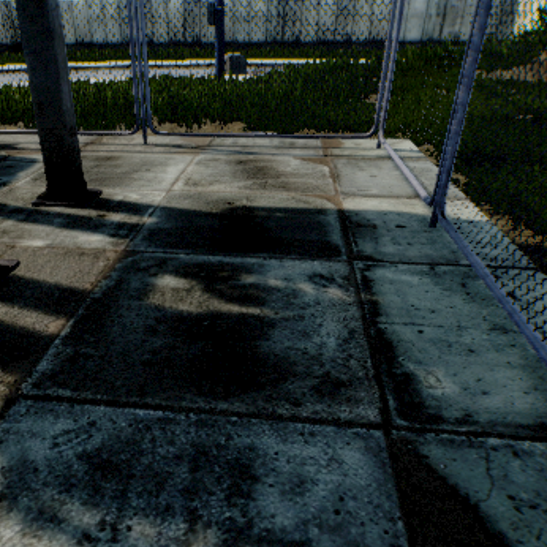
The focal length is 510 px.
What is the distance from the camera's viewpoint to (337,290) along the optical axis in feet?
12.5

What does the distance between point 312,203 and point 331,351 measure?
3.01 meters

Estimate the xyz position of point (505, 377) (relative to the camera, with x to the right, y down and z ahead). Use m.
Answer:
(1.25, 0.58, 2.88)

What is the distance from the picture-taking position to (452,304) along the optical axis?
145 inches

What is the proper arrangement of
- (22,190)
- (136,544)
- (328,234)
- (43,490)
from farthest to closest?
(22,190) > (328,234) > (43,490) > (136,544)

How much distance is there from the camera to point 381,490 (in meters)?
2.05

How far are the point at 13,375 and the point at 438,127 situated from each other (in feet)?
30.2

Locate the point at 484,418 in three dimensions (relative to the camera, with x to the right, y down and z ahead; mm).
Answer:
(1020, 720, 2541)

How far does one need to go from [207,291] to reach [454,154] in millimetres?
2537

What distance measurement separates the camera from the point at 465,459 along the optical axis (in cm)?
226

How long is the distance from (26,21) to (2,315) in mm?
3095

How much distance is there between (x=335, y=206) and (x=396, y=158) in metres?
1.75

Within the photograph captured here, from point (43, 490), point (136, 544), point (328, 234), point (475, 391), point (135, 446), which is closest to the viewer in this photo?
point (136, 544)

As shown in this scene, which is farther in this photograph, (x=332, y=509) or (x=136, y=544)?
(x=332, y=509)

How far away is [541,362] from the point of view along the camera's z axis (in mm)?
3041

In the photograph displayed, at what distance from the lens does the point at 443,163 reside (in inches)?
194

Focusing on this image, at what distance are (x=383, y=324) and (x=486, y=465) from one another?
1.24 meters

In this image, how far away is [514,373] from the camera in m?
2.92

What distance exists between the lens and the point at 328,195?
19.9 ft

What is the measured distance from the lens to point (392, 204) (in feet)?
19.0

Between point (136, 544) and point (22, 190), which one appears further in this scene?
point (22, 190)

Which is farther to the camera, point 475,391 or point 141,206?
point 141,206

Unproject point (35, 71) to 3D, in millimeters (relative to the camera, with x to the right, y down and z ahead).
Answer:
(-2318, -1926, 4997)
